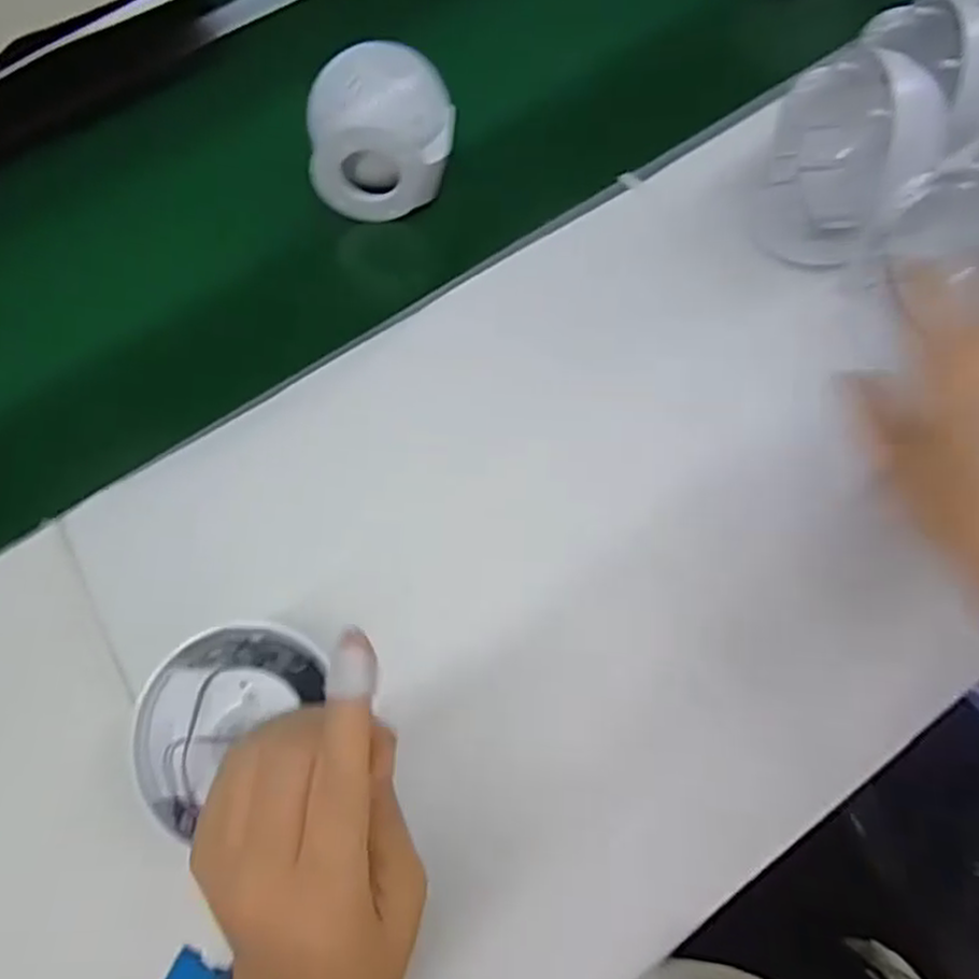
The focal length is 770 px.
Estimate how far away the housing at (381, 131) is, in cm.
58.9
